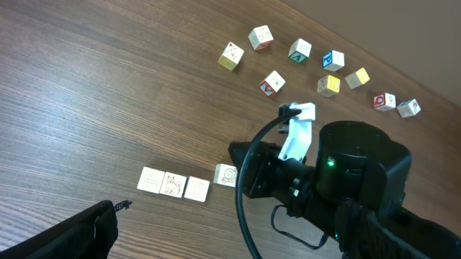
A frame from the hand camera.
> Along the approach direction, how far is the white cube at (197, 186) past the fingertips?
19.1 centimeters
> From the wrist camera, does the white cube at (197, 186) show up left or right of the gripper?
left
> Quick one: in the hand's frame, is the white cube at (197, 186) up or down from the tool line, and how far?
down 14.6 centimeters
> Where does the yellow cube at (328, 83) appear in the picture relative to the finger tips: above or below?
above
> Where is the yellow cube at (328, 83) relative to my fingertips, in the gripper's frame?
right 18.9 centimeters, down 4.5 centimeters, forward 37.6 centimeters
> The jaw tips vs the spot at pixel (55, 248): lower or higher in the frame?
higher
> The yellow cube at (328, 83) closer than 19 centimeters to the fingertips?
nope
